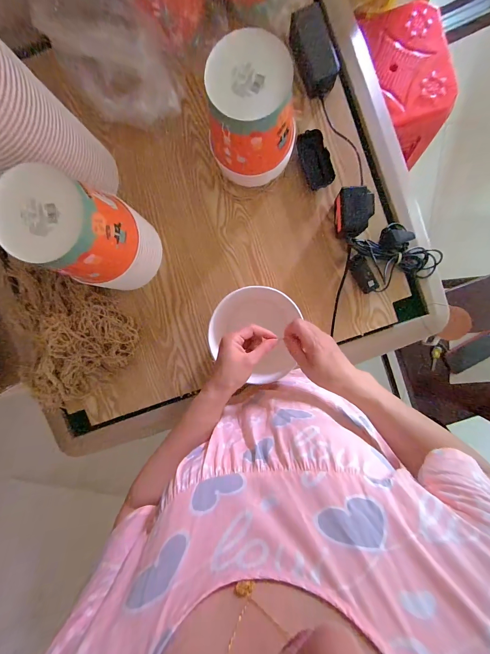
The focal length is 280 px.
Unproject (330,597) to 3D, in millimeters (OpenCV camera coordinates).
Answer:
(57, 181, 185)

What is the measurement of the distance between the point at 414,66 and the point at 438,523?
998 millimetres

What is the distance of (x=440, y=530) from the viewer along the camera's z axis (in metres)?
0.21

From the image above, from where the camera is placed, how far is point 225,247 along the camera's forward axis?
588mm

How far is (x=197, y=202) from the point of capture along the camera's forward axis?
1.922 ft

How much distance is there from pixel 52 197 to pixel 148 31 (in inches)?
15.08

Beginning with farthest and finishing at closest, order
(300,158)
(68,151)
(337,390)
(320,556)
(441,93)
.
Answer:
(441,93), (300,158), (68,151), (337,390), (320,556)

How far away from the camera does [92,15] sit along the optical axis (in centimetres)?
48.5

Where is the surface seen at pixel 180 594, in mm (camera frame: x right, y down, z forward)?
(-49, 206, 213)

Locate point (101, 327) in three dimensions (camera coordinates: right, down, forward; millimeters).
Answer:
(-292, 1, 563)

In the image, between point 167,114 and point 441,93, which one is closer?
point 167,114

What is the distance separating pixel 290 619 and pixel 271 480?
102 mm

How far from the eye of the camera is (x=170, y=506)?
0.941 ft

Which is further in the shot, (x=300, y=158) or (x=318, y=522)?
(x=300, y=158)

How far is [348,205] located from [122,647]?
623 mm

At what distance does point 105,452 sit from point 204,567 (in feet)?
1.79

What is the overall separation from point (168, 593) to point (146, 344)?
1.515 ft

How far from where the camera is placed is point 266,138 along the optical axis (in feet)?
1.48

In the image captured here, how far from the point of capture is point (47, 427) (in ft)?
2.06

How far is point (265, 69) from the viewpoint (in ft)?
1.34

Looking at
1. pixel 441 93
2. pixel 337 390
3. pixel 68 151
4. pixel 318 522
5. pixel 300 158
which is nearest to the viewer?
pixel 318 522

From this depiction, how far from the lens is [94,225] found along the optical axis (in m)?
0.38
